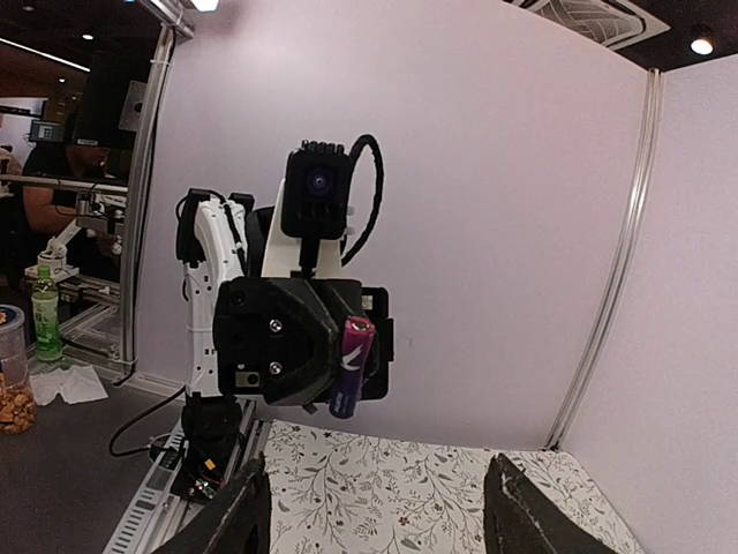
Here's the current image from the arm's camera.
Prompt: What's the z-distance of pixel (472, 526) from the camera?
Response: Approx. 545 mm

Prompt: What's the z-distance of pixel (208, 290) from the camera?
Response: Approx. 515 mm

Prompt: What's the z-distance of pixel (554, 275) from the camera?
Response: Approx. 779 mm

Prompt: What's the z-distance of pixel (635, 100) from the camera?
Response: Approx. 698 mm

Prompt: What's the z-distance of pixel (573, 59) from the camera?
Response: Approx. 670 mm

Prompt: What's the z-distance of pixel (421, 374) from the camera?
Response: Approx. 806 mm

